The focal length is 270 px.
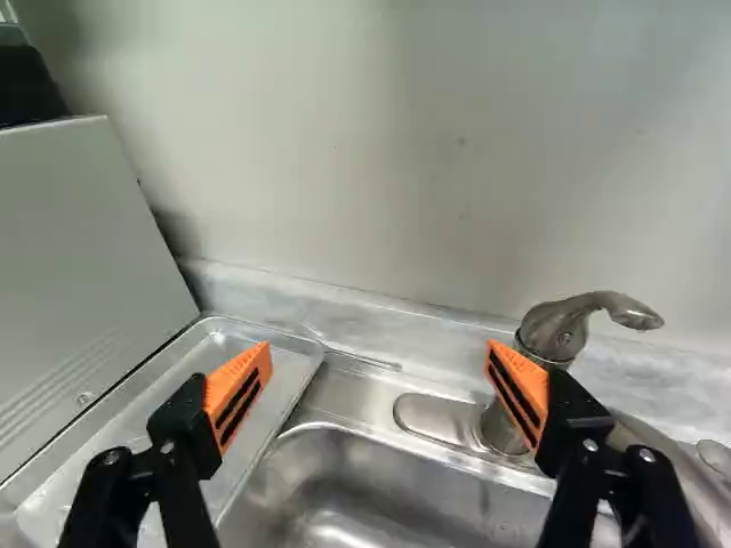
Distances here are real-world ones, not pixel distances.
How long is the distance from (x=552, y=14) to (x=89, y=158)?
455 mm

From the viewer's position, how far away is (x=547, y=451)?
115 mm

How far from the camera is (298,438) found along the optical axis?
1.112ft

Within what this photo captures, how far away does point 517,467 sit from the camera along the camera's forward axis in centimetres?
29.8

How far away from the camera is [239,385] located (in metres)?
0.14

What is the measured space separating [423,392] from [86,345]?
0.42 m

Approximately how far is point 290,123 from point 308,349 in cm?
30.4

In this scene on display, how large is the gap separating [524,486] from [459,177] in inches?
13.23

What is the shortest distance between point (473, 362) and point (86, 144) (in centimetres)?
52.3

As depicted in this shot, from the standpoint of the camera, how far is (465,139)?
264 millimetres

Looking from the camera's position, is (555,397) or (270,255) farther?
(270,255)

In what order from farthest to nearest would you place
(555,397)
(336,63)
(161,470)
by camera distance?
(336,63), (555,397), (161,470)

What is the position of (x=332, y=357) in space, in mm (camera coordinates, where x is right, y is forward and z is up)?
(-68, 427, -108)

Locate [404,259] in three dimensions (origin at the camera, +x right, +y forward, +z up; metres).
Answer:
(0.038, 0.361, 0.038)

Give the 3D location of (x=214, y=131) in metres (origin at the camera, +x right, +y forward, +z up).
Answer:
(-0.204, 0.338, 0.198)

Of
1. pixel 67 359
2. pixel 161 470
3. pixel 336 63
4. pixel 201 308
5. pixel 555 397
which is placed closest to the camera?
pixel 161 470

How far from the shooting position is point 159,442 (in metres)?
0.10

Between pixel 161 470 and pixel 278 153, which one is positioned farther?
pixel 278 153

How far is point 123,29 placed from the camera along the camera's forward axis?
29.6cm

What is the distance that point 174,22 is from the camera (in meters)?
0.28

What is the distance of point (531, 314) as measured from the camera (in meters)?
0.23

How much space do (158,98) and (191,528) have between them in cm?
45.9

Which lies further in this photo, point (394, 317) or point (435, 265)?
point (394, 317)
